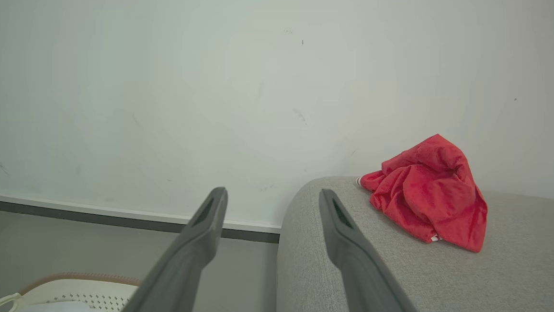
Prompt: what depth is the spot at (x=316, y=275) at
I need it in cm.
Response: around 30 cm

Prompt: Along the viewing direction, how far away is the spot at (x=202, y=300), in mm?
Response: around 552 mm

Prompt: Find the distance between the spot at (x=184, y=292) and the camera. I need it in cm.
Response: around 6 cm

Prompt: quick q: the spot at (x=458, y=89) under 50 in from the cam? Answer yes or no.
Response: yes

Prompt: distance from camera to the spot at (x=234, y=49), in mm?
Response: around 556 mm

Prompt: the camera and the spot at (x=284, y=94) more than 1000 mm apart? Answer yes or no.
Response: no

